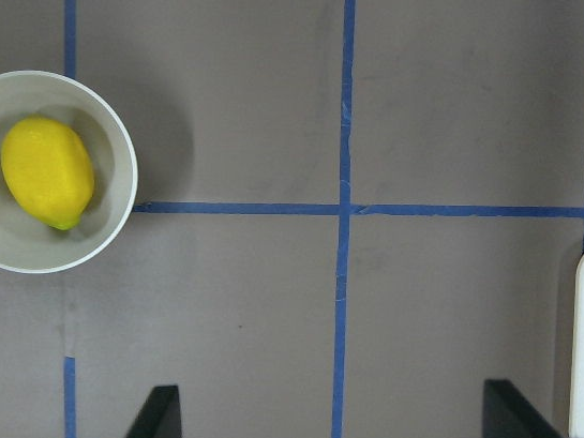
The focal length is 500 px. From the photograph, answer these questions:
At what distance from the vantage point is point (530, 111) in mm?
462

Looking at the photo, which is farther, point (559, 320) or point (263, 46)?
point (559, 320)

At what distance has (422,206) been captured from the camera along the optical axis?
462mm

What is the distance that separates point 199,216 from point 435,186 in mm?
218

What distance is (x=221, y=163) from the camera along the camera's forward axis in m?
0.446

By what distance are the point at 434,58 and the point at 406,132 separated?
71 millimetres

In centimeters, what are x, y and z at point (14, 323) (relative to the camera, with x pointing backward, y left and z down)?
(-44.5, 24.8, 9.4)

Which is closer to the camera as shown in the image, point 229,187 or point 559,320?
point 229,187

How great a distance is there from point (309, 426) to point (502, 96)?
1.171 feet

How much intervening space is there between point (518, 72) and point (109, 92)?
14.53 inches

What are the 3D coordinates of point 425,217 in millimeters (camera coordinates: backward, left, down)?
(-463, -124, -1)

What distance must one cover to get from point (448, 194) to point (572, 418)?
0.833 ft

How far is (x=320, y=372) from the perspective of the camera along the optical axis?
46.9 cm

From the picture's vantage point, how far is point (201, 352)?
0.459 meters

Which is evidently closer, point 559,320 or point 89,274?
point 89,274

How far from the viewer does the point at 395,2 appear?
444 mm

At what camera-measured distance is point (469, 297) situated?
47.3 cm

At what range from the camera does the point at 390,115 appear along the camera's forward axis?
45.3cm

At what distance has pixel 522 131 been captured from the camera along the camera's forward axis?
46.3 cm

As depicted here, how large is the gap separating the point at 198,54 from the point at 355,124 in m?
0.152

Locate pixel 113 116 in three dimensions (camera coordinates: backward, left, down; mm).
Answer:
(-366, 132, -76)
